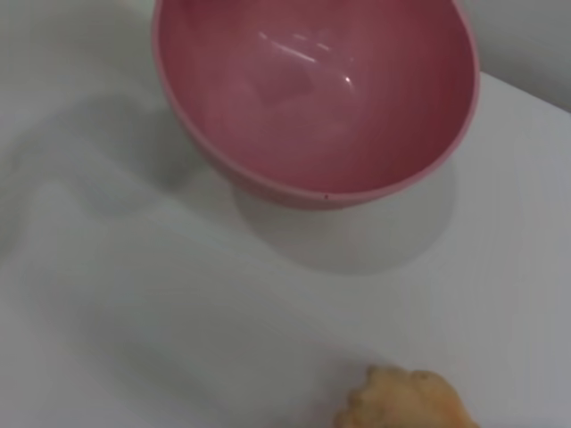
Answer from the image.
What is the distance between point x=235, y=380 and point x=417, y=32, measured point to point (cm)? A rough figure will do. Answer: 22
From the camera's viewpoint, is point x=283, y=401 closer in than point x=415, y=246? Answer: yes
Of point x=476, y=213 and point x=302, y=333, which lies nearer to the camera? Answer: point x=302, y=333
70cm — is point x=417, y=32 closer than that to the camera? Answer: yes
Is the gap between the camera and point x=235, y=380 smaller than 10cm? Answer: no
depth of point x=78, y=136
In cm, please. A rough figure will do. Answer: 35
